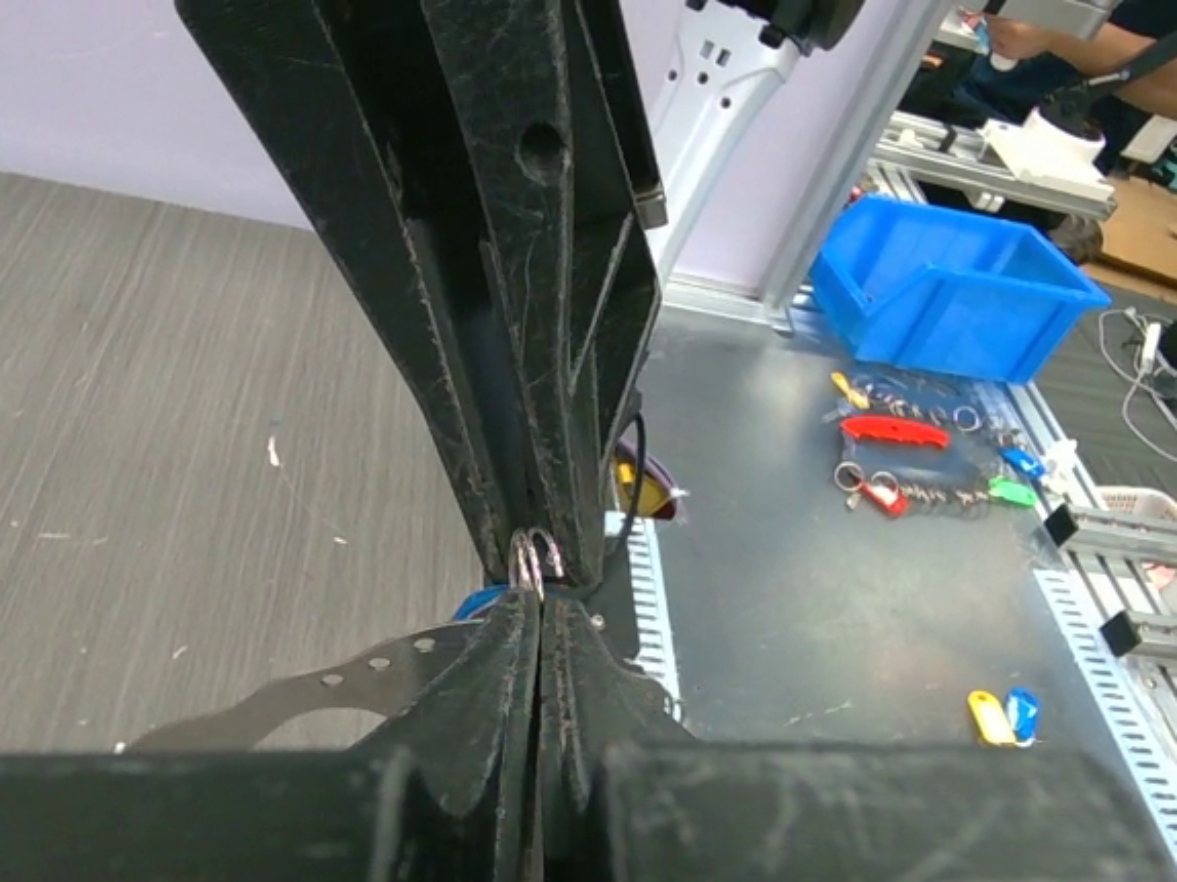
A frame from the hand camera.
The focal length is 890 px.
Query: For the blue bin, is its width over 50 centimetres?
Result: No
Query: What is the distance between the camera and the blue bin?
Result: About 82.7 centimetres
